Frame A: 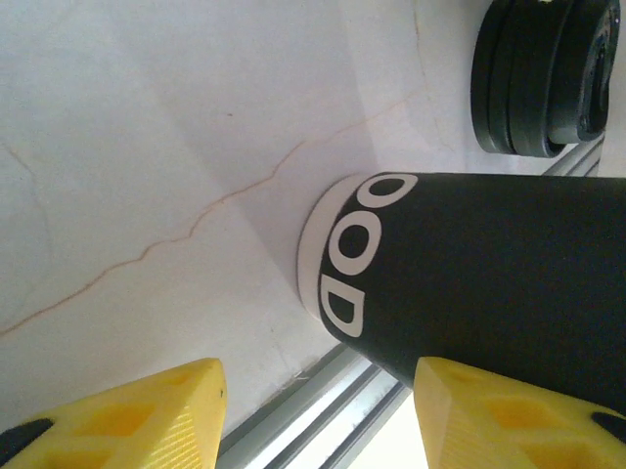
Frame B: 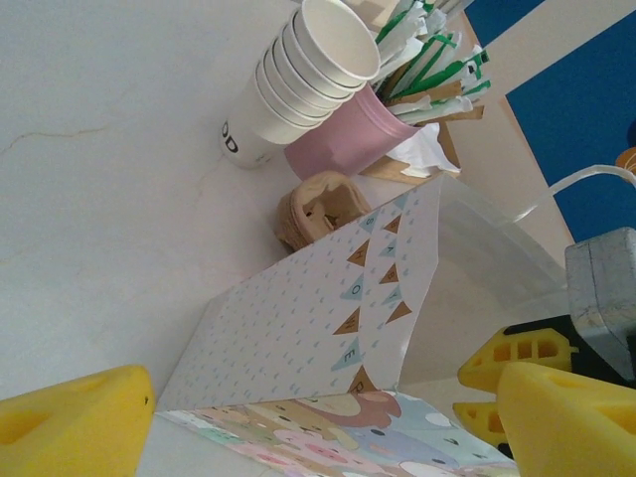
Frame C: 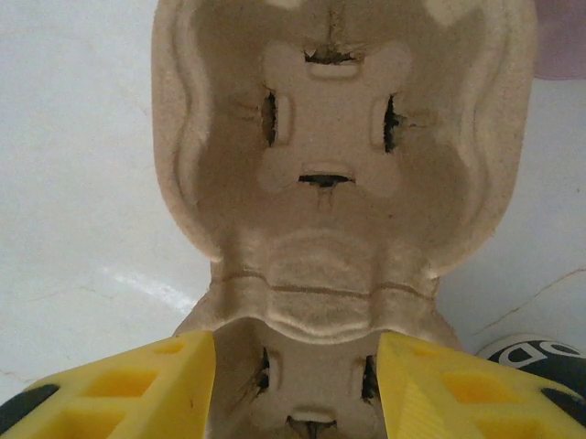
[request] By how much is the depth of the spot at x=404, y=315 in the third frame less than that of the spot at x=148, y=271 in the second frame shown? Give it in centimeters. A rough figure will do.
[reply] 24cm
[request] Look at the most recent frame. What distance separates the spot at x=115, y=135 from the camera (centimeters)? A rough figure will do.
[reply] 19cm
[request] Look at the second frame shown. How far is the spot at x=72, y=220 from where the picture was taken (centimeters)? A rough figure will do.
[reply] 33cm
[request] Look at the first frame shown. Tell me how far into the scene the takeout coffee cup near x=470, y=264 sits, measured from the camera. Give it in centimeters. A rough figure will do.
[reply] 9cm
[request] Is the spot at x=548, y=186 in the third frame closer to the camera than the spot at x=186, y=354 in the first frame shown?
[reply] no
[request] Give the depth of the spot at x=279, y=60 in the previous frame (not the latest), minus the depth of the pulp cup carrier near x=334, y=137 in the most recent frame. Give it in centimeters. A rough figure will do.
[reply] 21cm
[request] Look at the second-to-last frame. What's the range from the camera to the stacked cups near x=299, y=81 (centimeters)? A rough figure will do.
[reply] 33cm
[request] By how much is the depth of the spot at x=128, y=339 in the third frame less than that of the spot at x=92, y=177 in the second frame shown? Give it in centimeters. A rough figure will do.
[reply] 14cm
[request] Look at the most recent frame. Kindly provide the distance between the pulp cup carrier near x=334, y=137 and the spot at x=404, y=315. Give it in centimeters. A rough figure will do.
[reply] 7cm
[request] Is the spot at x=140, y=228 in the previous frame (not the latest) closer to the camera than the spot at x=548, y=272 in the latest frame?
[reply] no
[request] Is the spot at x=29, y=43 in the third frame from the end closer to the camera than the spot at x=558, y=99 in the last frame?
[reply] yes
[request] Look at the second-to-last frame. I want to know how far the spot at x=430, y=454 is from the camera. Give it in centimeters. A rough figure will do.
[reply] 18cm
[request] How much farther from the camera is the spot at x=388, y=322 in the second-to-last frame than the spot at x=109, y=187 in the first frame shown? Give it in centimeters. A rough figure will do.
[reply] 8cm
